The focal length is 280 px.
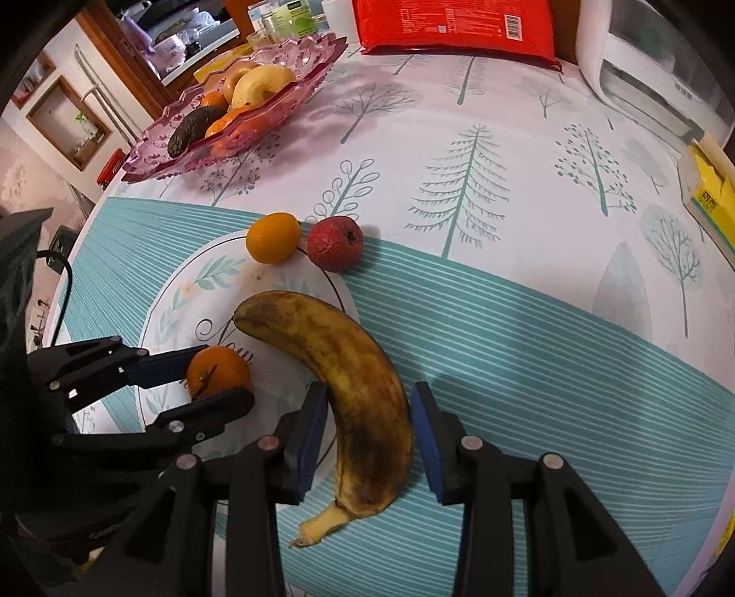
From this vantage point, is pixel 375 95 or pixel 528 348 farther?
pixel 375 95

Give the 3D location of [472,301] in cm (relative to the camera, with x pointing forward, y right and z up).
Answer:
(14.9, 5.7, 0.8)

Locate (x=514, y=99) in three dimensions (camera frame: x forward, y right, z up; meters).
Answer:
(0.200, 0.155, 0.230)

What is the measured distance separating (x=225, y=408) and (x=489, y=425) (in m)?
0.133

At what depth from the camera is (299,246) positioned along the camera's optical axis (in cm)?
18.0

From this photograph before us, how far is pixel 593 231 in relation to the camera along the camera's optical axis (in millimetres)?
145

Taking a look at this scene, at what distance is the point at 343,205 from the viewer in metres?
0.185

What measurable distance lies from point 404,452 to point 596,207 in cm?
21.7

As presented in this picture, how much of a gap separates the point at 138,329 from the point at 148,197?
20.3 centimetres

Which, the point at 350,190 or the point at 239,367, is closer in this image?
the point at 239,367

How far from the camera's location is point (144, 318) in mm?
196

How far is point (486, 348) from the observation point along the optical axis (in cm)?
14.0

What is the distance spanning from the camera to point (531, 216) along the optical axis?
157 mm

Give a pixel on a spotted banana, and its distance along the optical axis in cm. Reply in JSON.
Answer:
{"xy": [348, 367], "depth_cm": 11.8}

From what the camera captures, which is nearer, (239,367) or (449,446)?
(449,446)

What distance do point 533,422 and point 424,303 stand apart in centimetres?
9.0

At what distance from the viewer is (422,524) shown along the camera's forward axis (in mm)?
116

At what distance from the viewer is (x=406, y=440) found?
11.2cm
